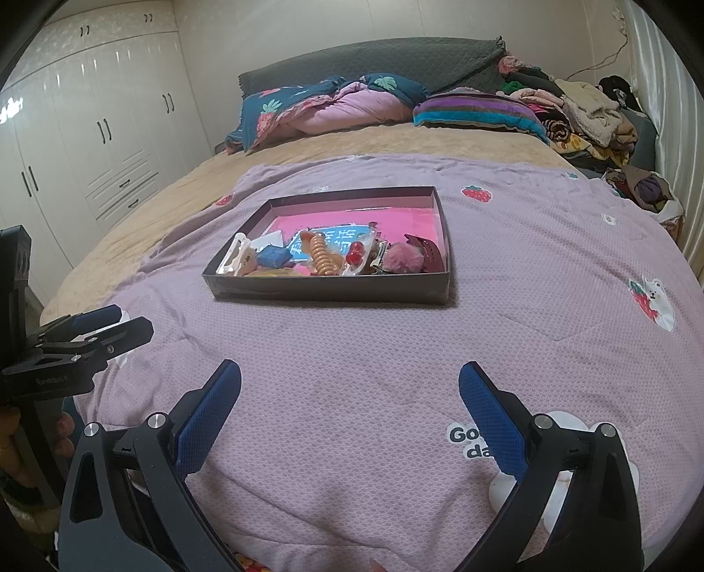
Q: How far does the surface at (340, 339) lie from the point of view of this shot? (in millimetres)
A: Depth: 254 millimetres.
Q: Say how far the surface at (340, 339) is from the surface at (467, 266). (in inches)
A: Just about 6.7 inches.
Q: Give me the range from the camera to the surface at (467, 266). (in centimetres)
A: It's about 29.7 centimetres away.
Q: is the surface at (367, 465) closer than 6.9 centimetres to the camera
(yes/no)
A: no
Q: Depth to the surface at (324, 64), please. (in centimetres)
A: 152.9 centimetres.
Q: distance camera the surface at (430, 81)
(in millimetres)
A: Looks like 1436 millimetres.
